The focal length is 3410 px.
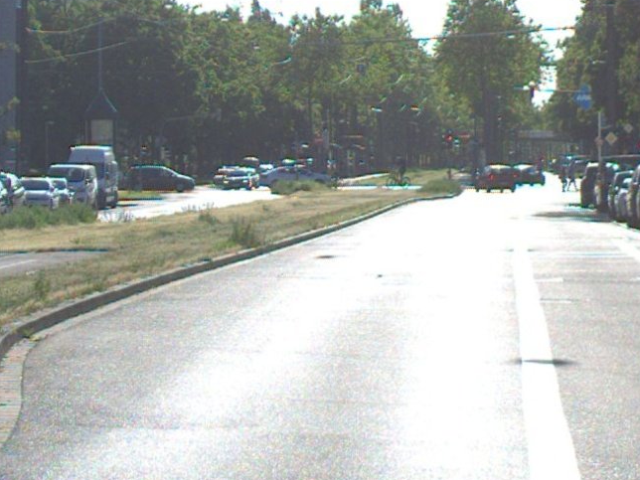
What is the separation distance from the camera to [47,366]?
82.3ft

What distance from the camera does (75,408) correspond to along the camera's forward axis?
20763mm

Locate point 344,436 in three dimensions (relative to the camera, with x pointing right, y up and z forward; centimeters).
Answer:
(14, -111, 1929)

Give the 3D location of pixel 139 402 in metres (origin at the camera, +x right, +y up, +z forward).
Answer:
(-1.13, -1.01, 21.23)

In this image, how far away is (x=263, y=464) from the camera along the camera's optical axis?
57.8ft

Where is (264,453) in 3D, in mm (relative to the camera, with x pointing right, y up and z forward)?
(-292, -1122, 18006)

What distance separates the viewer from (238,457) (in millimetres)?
17630

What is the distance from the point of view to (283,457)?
17823mm

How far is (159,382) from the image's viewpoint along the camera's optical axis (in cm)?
2327

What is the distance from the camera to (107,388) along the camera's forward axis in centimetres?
2267

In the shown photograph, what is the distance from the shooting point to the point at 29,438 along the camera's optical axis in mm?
18537

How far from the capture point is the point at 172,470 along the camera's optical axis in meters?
16.9
